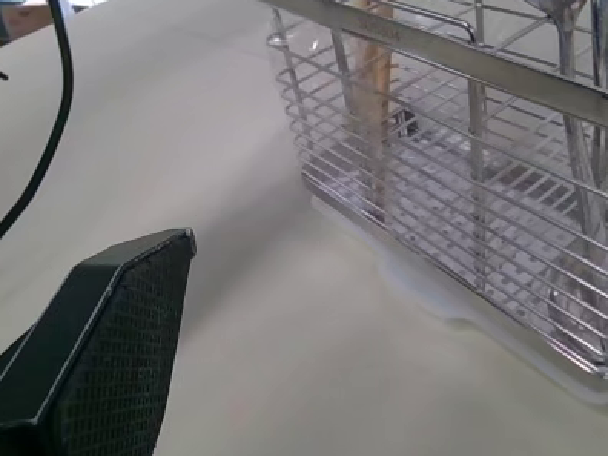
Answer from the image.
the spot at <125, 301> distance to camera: 2.9 inches
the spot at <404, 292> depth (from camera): 11.6 inches
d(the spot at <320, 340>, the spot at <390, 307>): 1.5 inches
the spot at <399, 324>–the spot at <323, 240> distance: 2.9 inches
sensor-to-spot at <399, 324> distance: 11.1 inches
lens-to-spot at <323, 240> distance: 13.2 inches
